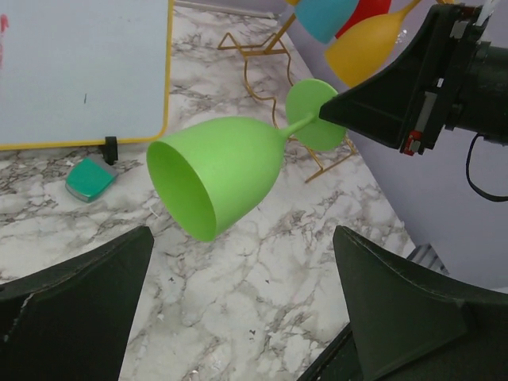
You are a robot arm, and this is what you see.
**Assess: does a 7.8 centimetres forward motion of the gripper leave the fingertips short of the teal eraser?
1. Yes
2. No**
1

**what side of the teal eraser is the gripper on, horizontally speaking, in this image?
1. right
2. left**
1

**Given a maximum fingertip travel of 20 centimetres, is the yellow-framed whiteboard at x=85, y=65 within reach of the gripper?
1. No
2. Yes**
1

